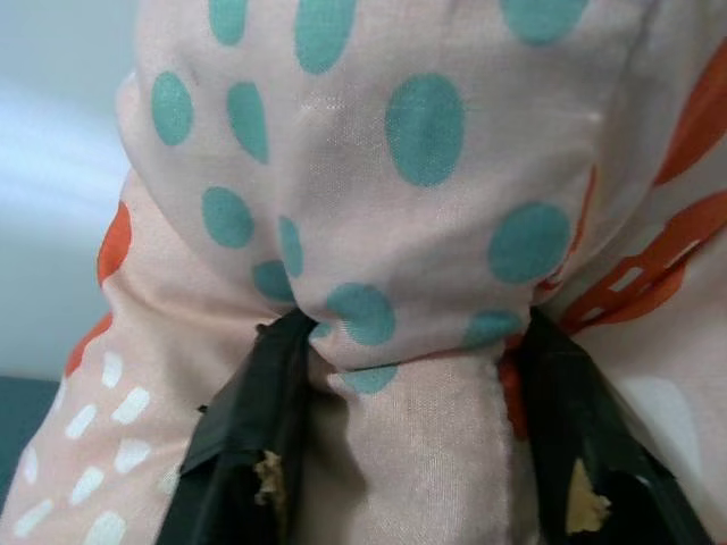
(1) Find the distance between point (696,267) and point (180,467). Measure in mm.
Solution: Looks like 98 millimeters.
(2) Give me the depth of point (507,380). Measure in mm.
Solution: 86 millimeters, roughly.
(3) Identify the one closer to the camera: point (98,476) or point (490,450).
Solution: Point (490,450) is nearer.
